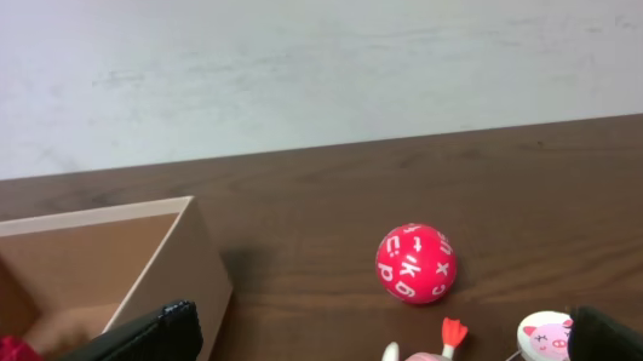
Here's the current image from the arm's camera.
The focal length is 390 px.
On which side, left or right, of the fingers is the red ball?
Relative to my fingers, the red ball is on my right.

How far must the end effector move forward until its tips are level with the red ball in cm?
The remaining forward travel before the fingers are even with the red ball is 16.7 cm.

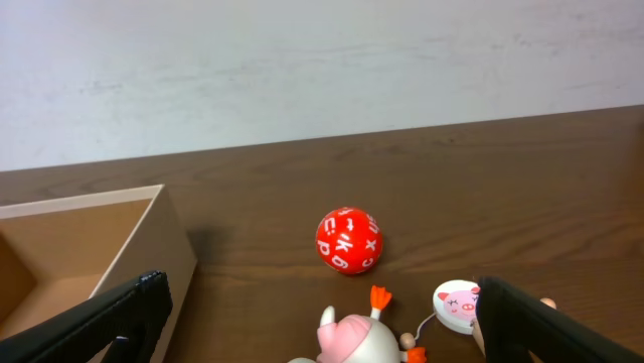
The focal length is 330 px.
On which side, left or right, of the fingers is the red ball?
Relative to my fingers, the red ball is on my right.

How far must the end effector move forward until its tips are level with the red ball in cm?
The remaining forward travel before the fingers are even with the red ball is 16.6 cm.

